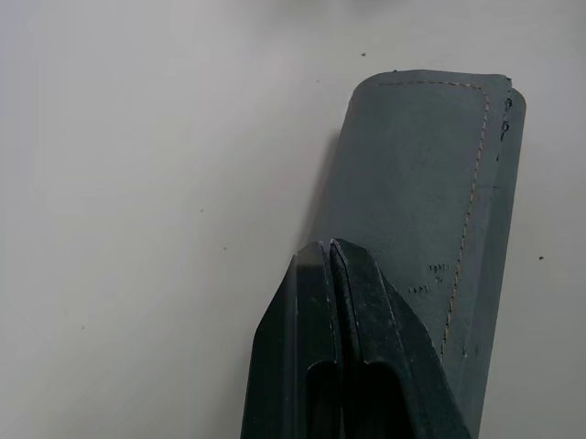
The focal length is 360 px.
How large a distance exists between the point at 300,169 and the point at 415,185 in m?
0.059

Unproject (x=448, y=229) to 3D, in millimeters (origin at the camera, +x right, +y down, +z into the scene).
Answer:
(39, 2, 92)

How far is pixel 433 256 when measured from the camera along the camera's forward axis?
0.089 metres

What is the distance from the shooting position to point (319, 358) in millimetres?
58

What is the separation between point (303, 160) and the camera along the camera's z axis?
0.150 m

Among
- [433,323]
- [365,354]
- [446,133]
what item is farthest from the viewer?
[446,133]

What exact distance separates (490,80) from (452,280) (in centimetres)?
6.4

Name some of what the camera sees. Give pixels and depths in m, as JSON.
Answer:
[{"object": "stitched grey case", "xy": [430, 193], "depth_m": 0.097}]

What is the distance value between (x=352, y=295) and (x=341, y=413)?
2.0cm

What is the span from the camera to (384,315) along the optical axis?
0.064m

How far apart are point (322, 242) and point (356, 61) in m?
0.096

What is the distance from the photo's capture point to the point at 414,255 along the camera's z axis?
3.58 inches

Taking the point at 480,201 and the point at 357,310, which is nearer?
the point at 357,310

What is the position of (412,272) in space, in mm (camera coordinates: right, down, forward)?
(29, 12, 89)

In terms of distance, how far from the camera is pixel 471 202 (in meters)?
0.094

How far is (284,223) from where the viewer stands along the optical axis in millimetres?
142

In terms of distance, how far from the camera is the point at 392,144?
0.354 feet

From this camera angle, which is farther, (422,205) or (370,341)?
(422,205)
